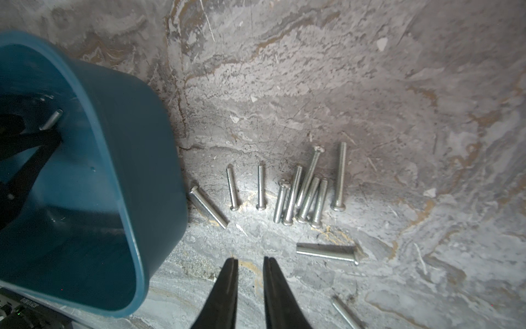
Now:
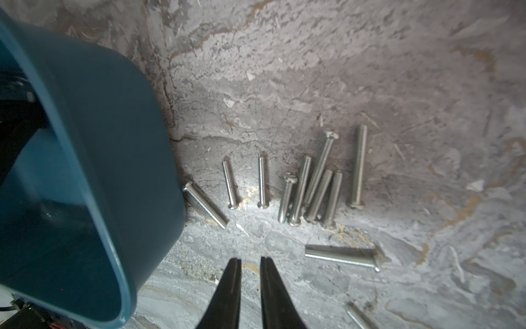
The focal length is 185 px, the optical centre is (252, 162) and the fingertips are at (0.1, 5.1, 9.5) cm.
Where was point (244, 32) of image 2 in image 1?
[250, 64]
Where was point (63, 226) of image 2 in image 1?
[66, 229]
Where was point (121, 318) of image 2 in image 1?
[133, 305]
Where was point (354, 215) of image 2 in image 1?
[337, 217]
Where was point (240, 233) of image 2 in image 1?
[239, 233]
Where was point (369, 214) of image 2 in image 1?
[349, 216]
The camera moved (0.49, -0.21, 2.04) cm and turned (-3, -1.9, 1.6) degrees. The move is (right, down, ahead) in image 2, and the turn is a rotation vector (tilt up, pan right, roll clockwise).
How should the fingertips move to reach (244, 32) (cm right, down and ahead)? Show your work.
Match in image 1: (250, 64)
Lens distortion: small
Without the rotation = (250, 64) rotated by (3, 1.9, -1.6) degrees = (253, 51)
Disparity in y = 51 - 32 = 19 px
Pixels from centre = 51 - 162 = -111 px
Depth = (focal length × move down - pixels from centre × move ahead) / disparity = (185 × (-0.21) - (-111) × 2.04) / 19 = (-38.85 - (-226.44)) / 19 = 187.59 / 19 = 9.9 cm
Right of the camera ≈ -0.4 cm
Down from the camera ≈ -6.5 cm
From the fingertips = (right, down, depth) - fingertips = (-0.4, -6.5, 9.9) - (0.1, 5.1, 9.5) = (-0.5, -11.6, 0.4) cm
Between the fingers? no
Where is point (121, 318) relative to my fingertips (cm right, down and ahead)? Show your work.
Match in image 1: (133, 305)
Lens distortion: small
Without the rotation = (133, 305) rotated by (3, 1.9, -1.6) degrees = (149, 290)
Disparity in x = 149 - 121 = 28 px
Pixels from centre = 149 - 252 = -103 px
Depth = (focal length × move right - pixels from centre × move ahead) / disparity = (185 × 0.49 - (-103) × 2.04) / 28 = (90.65 - (-210.12)) / 28 = 300.77 / 28 = 10.7 cm
Right of the camera ≈ -7.6 cm
Down from the camera ≈ 8.5 cm
From the fingertips = (right, down, depth) - fingertips = (-7.6, 8.5, 10.7) - (0.1, 5.1, 9.5) = (-7.7, 3.4, 1.2) cm
Between the fingers? no
